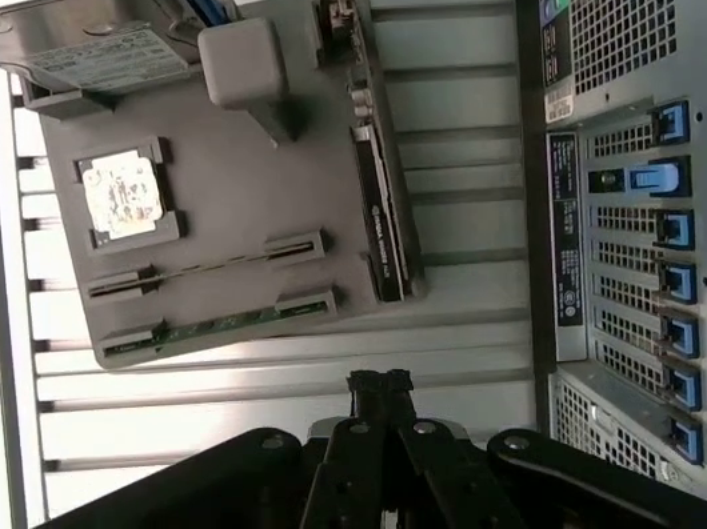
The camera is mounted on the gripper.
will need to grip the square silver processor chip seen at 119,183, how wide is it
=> 45 mm.
